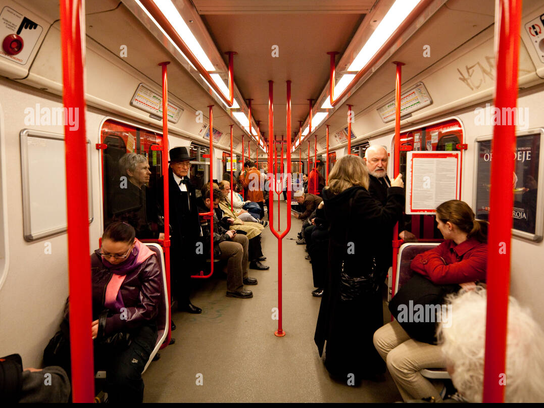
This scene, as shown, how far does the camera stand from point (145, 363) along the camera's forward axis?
210cm

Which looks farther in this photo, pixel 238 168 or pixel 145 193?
pixel 238 168

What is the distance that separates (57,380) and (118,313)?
80 centimetres

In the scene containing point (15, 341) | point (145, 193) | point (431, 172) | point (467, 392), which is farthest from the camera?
point (145, 193)

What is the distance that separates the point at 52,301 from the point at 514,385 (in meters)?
2.93

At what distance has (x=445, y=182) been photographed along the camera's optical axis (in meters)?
2.59

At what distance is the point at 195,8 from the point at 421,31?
166cm

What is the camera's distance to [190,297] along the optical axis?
4289 mm

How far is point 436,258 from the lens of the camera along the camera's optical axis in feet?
6.84

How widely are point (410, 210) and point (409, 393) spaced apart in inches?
56.4

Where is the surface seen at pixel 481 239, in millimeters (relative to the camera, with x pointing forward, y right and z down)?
(2092, 1542, 259)

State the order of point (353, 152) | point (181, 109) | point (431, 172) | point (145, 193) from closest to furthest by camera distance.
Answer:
point (431, 172)
point (145, 193)
point (181, 109)
point (353, 152)

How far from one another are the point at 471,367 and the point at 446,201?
1.44m

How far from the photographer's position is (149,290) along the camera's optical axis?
2267 mm

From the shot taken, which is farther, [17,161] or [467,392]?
[17,161]

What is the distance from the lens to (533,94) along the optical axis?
6.78ft

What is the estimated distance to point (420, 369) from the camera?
1.84 metres

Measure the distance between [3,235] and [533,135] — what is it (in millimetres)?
3741

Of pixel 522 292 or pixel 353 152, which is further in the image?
pixel 353 152

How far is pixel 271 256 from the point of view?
6.40m

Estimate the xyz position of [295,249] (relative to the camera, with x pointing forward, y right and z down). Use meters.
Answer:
(6.90, 0.56, 1.10)

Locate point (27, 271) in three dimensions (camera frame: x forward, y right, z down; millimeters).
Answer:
(2082, -1751, 488)

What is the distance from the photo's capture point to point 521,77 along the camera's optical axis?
2.03m
